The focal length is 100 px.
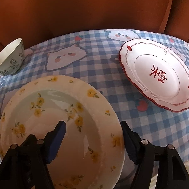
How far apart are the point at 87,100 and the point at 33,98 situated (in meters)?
0.089

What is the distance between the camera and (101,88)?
0.521ft

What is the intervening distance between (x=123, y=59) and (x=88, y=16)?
0.191 meters

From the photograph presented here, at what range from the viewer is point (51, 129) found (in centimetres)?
12.4

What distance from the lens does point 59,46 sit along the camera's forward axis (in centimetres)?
23.0

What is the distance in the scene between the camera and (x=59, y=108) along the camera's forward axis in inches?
5.26

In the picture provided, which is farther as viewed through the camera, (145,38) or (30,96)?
(145,38)

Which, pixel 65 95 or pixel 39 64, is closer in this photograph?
pixel 65 95

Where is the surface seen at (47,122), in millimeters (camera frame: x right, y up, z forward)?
(-70, -41, 128)

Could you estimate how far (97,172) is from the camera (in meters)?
0.076

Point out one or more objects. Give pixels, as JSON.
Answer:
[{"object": "orange curtain", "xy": [77, 11]}]

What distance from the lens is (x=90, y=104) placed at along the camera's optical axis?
111mm

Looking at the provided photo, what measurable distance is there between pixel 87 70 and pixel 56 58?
8.8 cm

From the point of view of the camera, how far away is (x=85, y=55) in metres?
0.201

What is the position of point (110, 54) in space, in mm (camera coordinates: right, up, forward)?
(35, 89, 199)

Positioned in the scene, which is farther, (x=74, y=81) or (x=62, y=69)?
(x=62, y=69)

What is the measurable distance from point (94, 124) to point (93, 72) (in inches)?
4.09

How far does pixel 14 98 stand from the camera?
0.406 feet
